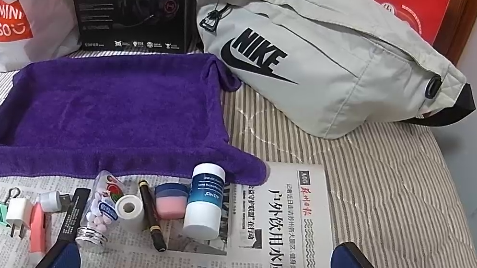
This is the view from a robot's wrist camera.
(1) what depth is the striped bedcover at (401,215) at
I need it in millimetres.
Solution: 319 millimetres from the camera.
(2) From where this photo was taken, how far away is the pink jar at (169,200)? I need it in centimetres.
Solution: It's 31 centimetres away.
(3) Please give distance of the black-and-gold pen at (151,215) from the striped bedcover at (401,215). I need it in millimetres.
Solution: Just about 310 millimetres.
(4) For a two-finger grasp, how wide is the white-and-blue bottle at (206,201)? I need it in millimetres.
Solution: Probably around 35 millimetres.
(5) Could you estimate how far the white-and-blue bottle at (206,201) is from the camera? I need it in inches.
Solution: The camera is 11 inches from the white-and-blue bottle at (206,201).
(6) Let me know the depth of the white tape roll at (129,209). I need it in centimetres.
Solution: 29 centimetres.
